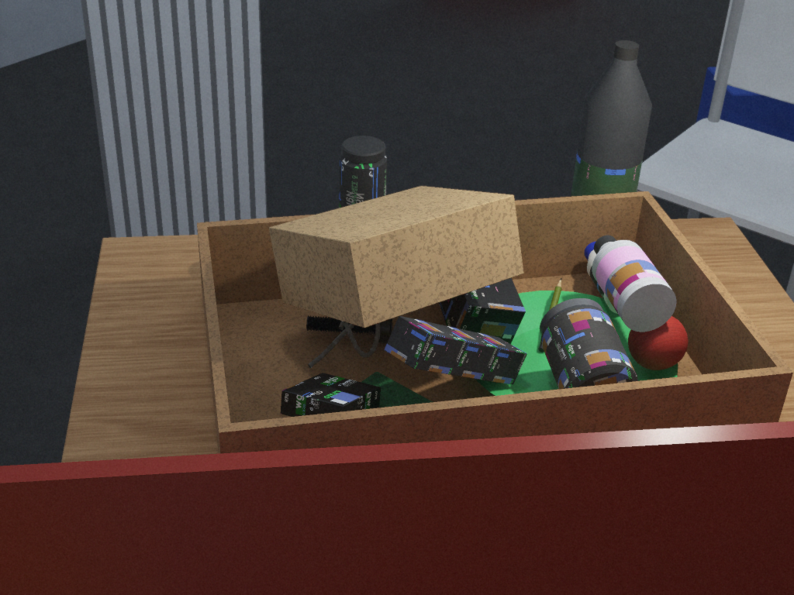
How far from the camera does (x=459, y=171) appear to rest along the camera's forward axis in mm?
3399

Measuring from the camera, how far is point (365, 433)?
3.595 ft

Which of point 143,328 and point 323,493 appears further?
point 143,328

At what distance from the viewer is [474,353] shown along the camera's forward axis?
3.990 ft

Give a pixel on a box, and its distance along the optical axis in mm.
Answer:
[397, 252], 1163 mm

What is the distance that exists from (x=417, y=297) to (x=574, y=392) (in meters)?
0.19

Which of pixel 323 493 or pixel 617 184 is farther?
pixel 617 184

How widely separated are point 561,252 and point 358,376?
1.180 ft

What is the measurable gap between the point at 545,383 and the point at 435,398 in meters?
0.14

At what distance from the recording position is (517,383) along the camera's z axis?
1.32 m

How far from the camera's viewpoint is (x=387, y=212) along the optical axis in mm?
1252

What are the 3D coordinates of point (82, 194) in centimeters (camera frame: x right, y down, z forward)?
(-90.7, -29.6, 319.7)

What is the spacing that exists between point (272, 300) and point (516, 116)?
244.1 cm

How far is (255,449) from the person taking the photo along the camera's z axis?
1079mm

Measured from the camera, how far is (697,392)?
115.6 cm

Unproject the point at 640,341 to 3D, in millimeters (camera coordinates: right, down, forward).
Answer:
(285, 51, 1297)

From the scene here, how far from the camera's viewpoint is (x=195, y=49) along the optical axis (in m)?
2.72

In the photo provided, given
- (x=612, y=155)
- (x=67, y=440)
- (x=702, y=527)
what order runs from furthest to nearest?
(x=612, y=155), (x=67, y=440), (x=702, y=527)
